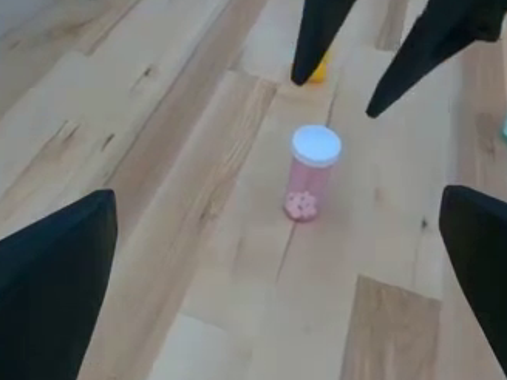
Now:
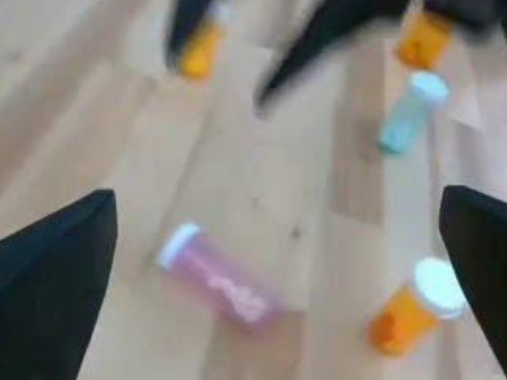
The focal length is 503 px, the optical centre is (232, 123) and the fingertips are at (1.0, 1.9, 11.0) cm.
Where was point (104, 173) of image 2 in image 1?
[237, 173]
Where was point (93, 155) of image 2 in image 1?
[227, 156]
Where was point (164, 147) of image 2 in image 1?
[289, 147]
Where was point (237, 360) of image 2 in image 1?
[376, 343]
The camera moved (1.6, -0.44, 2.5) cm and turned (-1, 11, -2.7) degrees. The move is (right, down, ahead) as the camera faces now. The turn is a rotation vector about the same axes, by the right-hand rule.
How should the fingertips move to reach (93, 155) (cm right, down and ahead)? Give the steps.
Match in image 1: (227, 156)
Lens distortion: small
With the camera's turn undone = (227, 156) rotated by (1, -11, 2.7) degrees = (128, 145)
Disparity in x = 128 − 93 = 35 px
Pixels from centre = 128 − 232 = -104 px
Depth = (focal length × move right − pixels from centre × move ahead) / disparity = (503 × 1.6 − (-104) × 2.5) / 35 = (804.8 − (-260)) / 35 = 1064.8 / 35 = 30.4 cm
Right of the camera = (x − centre x) × depth / focal length = (93 − 232) × 30.4 / 503 = -8.4 cm
Down from the camera = (y − centre y) × depth / focal length = (155 − 123) × 30.4 / 503 = 1.9 cm
Offset = (right, down, depth) − fingertips = (-8.4, 1.9, 30.4) − (1.0, 1.9, 11.0) = (-9.4, 0.0, 19.4) cm
Would closing now pinch that exact spot? no
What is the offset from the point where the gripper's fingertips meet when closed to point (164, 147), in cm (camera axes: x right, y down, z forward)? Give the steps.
Match in image 1: (289, 147)
Lens distortion: small
With the camera's turn undone = (289, 147) rotated by (1, -11, 2.7) degrees = (191, 138)
Disparity in x = 191 − 164 = 27 px
Pixels from centre = 191 − 232 = -41 px
Depth = (focal length × move right − pixels from centre × move ahead) / disparity = (503 × 1.6 − (-41) × 2.5) / 27 = (804.8 − (-102.5)) / 27 = 907.3 / 27 = 33.6 cm
Right of the camera = (x − centre x) × depth / focal length = (164 − 232) × 33.6 / 503 = -4.5 cm
Down from the camera = (y − centre y) × depth / focal length = (147 − 123) × 33.6 / 503 = 1.6 cm
Offset = (right, down, depth) − fingertips = (-4.5, 1.6, 33.6) − (1.0, 1.9, 11.0) = (-5.5, -0.3, 22.6) cm
Would closing now pinch that exact spot? no
